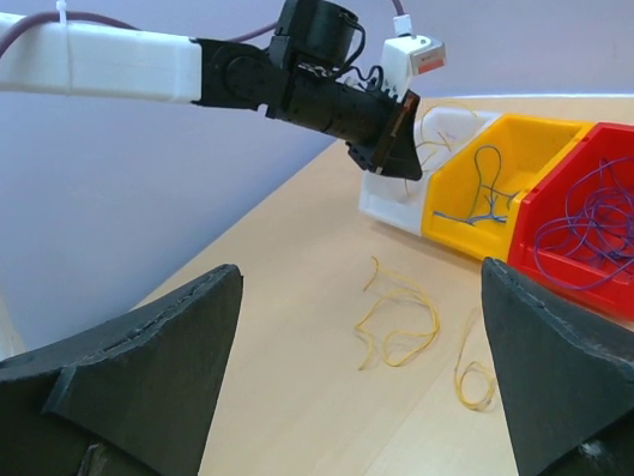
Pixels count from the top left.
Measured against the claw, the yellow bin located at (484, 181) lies right.
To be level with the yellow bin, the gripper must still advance 308 millimeters.
